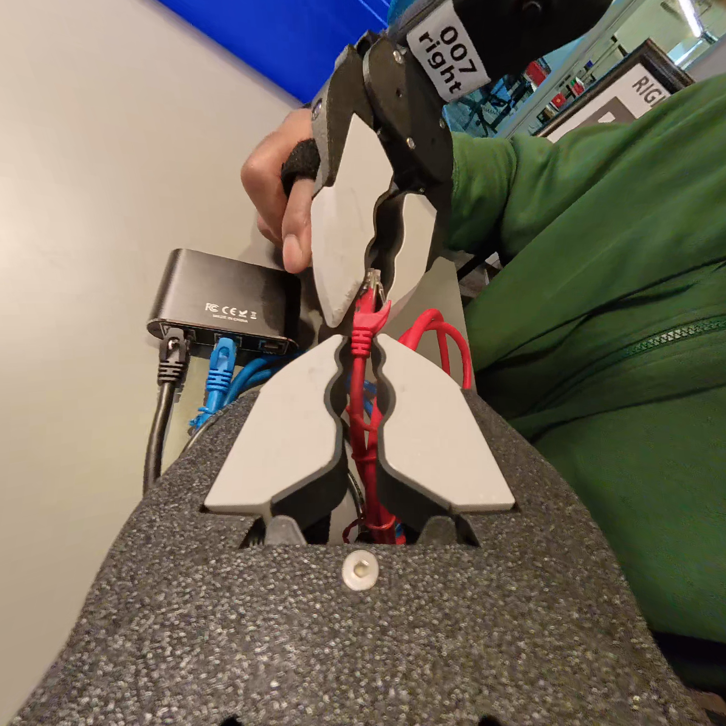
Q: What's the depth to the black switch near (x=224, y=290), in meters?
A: 0.170 m
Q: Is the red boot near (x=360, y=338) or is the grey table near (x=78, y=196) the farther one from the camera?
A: the grey table
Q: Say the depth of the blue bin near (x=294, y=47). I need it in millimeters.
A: 300 mm
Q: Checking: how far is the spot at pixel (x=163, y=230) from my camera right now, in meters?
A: 0.194 m
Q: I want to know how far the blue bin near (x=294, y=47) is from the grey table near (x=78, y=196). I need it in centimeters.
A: 26.7 cm
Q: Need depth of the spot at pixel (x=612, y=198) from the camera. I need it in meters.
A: 0.277 m
